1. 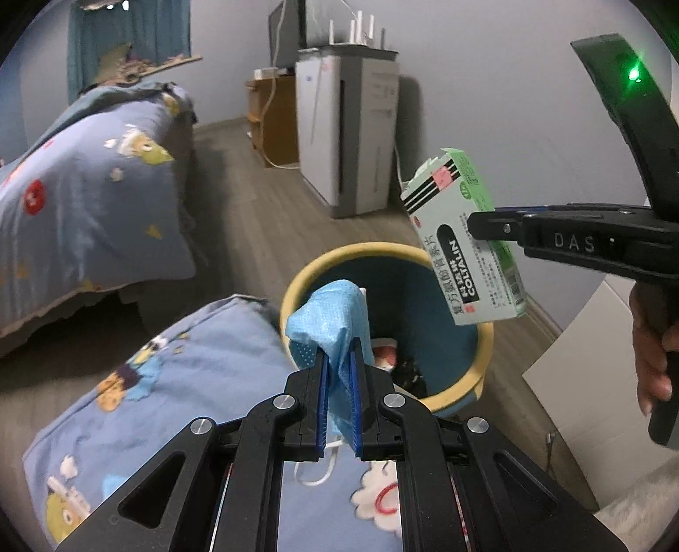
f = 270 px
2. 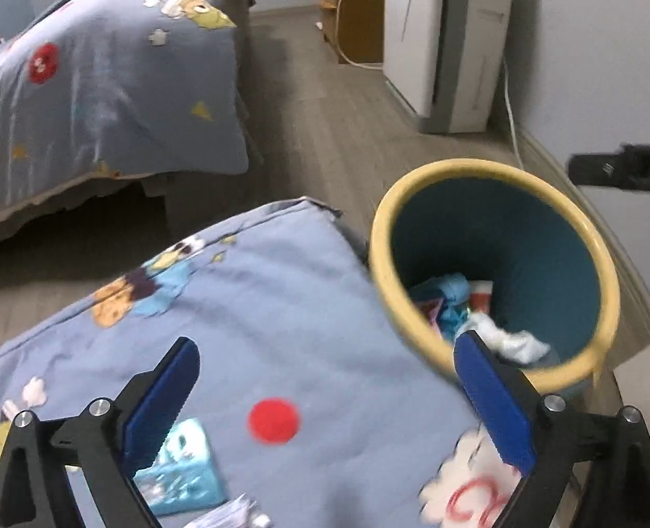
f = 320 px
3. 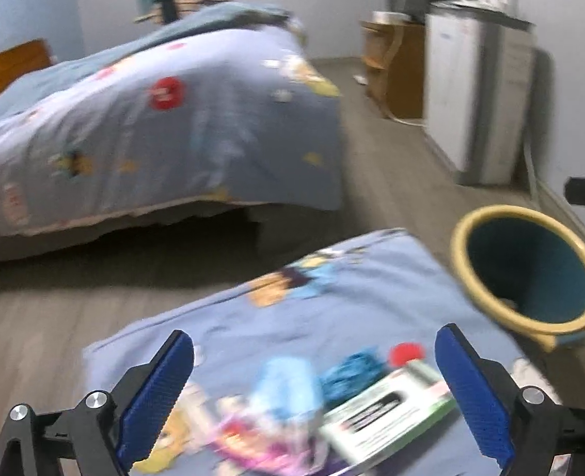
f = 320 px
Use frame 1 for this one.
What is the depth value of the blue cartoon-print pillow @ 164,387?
approximately 25.1 centimeters
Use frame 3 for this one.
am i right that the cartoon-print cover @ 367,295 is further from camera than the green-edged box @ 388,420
yes
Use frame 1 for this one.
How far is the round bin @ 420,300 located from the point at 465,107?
approximately 55.9 centimeters
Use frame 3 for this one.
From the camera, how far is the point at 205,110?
approximately 58.9 centimeters
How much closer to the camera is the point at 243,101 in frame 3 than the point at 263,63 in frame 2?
69.4 centimeters
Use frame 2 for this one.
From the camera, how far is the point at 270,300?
approximately 26.3 centimeters
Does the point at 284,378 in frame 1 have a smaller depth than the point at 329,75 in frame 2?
yes
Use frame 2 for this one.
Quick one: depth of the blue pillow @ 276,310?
approximately 25.7 centimeters
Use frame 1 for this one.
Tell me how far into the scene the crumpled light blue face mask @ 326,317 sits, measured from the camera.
approximately 11.1 centimeters
